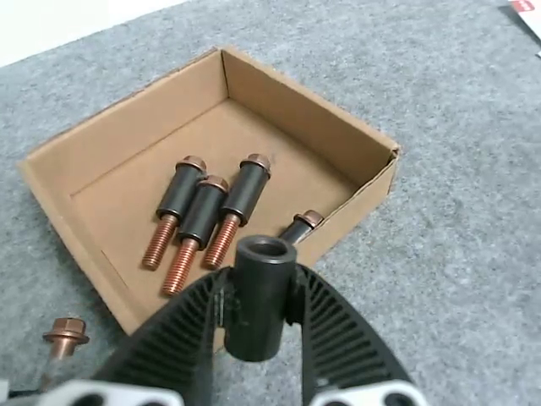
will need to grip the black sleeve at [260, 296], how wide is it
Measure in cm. 2.2 cm
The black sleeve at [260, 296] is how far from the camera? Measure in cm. 11.5 cm
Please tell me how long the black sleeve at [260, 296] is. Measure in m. 0.040 m
